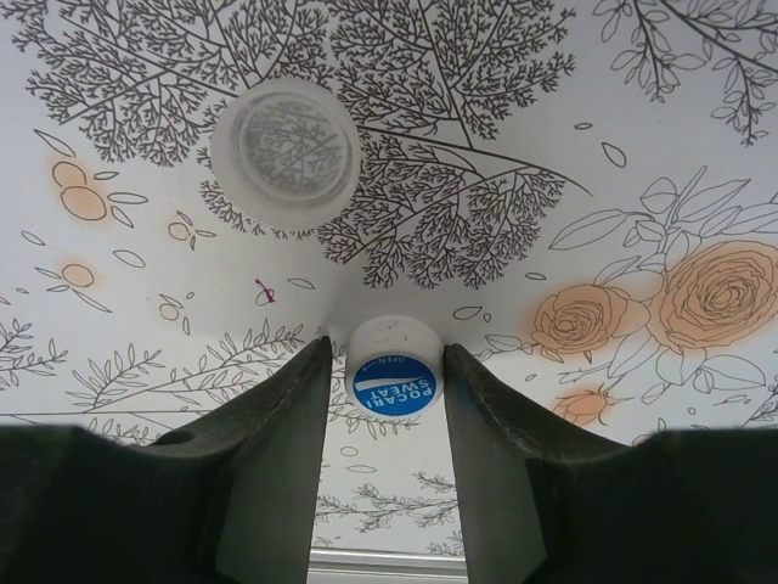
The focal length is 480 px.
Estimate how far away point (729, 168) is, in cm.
11.7
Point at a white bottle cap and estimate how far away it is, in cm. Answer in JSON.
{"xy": [395, 352], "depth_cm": 13.5}
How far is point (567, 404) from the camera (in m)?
0.164
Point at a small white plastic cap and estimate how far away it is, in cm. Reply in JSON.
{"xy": [285, 142], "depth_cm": 11.5}
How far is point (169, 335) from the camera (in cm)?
14.8
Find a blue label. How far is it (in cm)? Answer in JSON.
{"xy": [393, 383], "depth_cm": 13.8}
